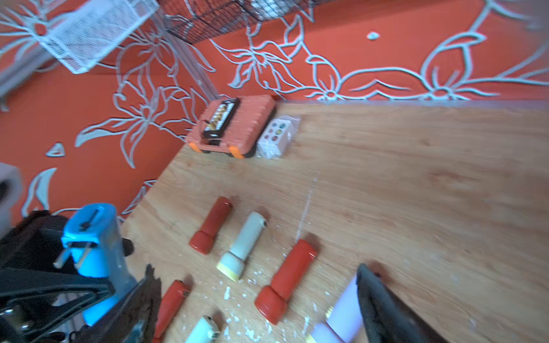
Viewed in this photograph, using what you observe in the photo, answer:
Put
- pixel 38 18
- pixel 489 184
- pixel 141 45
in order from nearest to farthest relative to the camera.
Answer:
pixel 489 184 < pixel 38 18 < pixel 141 45

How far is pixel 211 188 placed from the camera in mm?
595

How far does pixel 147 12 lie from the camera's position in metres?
0.545

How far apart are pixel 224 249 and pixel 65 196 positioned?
1.716ft

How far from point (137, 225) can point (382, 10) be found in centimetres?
79.2

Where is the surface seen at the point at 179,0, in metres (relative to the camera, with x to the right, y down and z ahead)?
(-0.279, -0.468, 0.597)

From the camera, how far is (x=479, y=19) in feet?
1.178

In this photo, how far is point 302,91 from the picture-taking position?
2.161 feet

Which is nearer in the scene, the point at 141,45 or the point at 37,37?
the point at 37,37

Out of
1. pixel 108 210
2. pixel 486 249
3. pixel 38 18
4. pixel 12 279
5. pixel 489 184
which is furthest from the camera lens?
pixel 38 18

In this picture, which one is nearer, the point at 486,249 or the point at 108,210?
the point at 108,210

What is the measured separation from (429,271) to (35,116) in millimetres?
890

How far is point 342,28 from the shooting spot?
0.467 metres

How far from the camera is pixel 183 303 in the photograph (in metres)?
0.436

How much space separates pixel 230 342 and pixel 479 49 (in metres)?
0.618

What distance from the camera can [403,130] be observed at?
45.5 cm

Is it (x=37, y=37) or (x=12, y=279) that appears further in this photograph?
(x=37, y=37)

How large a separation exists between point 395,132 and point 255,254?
1.196 ft

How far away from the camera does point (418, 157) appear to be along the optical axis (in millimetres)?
413

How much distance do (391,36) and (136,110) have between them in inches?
29.34

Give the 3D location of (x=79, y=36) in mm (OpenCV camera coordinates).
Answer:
(-442, -285, 444)

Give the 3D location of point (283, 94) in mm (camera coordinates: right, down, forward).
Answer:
(27, -237, 704)

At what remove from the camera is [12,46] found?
0.452 metres
